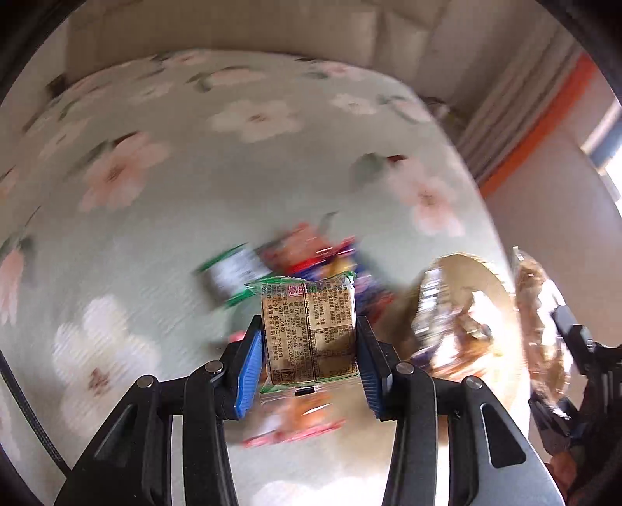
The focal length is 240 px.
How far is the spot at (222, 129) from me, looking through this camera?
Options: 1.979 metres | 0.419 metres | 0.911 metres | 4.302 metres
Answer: 0.419 metres
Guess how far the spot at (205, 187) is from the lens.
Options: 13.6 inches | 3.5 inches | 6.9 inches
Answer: 13.6 inches
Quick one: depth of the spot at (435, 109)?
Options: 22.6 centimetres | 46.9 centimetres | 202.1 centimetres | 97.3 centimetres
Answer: 97.3 centimetres
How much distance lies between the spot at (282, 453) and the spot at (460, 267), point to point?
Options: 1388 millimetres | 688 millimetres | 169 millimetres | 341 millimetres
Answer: 341 millimetres
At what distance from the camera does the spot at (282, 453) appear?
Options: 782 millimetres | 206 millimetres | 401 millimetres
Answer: 206 millimetres
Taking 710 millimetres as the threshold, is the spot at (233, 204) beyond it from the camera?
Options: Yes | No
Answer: No
